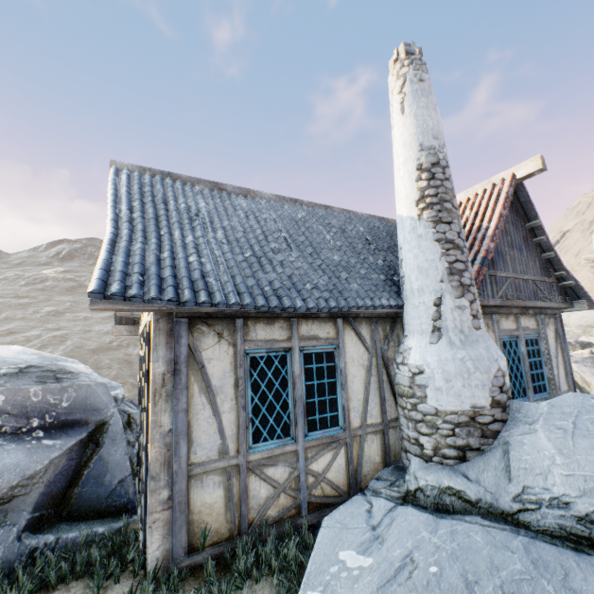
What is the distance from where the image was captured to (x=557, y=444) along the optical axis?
144 inches

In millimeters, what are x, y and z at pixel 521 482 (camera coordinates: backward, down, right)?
(-3587, 2190, 2647)

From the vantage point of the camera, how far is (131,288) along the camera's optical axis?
331cm

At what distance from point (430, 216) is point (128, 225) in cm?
469

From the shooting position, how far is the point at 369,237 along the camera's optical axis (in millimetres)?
7371

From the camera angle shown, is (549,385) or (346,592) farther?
(549,385)

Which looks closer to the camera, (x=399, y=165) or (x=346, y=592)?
(x=346, y=592)

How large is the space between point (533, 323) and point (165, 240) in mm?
7790

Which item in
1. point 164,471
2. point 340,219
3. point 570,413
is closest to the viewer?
point 164,471

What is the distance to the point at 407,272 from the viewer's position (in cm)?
517

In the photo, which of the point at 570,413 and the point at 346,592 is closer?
the point at 346,592

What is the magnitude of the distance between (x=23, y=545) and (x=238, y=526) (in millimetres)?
2623

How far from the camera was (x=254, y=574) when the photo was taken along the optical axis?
326 centimetres

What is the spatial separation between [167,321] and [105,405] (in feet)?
7.84

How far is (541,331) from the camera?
689cm

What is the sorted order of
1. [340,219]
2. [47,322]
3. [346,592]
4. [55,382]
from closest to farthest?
[346,592] < [55,382] < [340,219] < [47,322]

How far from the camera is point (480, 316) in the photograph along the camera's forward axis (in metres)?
4.80

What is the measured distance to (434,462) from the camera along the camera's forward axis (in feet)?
14.1

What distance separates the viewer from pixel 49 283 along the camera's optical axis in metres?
63.6

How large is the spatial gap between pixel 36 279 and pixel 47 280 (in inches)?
80.4

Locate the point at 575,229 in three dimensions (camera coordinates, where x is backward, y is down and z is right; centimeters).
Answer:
(-6659, -1481, 6088)

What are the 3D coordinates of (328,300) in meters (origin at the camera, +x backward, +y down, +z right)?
(-4.58, 0.05, 0.48)

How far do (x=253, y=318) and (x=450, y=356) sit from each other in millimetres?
2930
